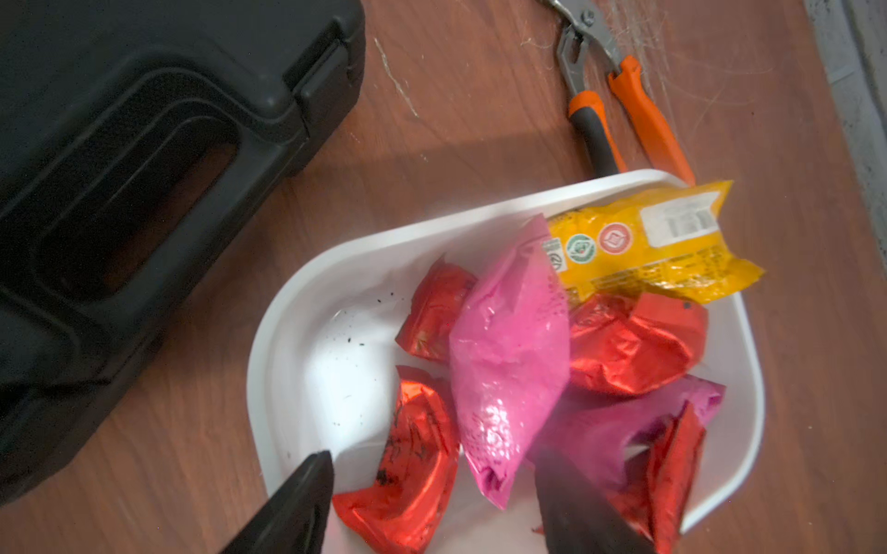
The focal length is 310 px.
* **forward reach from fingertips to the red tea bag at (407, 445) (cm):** 4.2
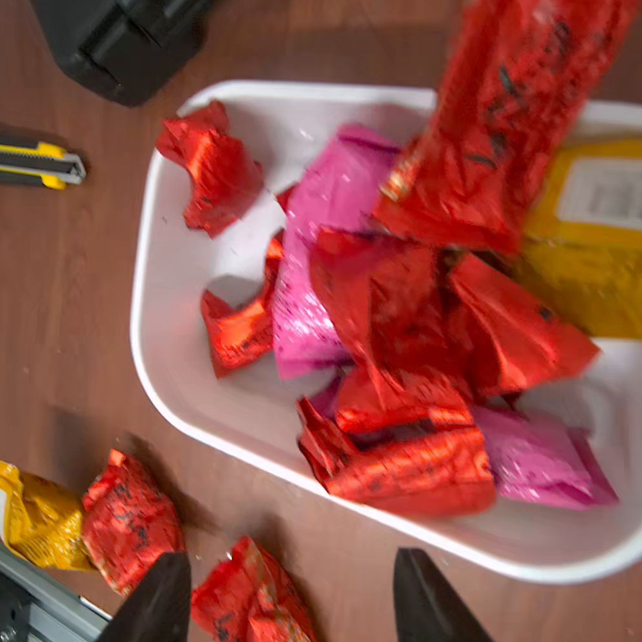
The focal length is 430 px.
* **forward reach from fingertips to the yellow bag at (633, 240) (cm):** 6.9
